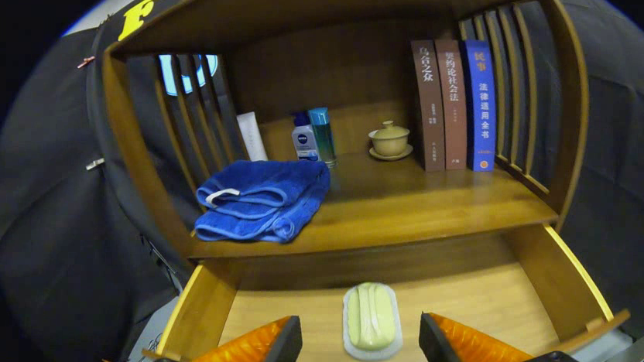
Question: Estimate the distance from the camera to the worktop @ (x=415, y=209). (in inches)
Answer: ~12.4 inches

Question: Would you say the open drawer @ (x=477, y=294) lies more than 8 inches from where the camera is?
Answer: yes

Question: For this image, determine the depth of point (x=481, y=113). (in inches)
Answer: ~13.0 inches

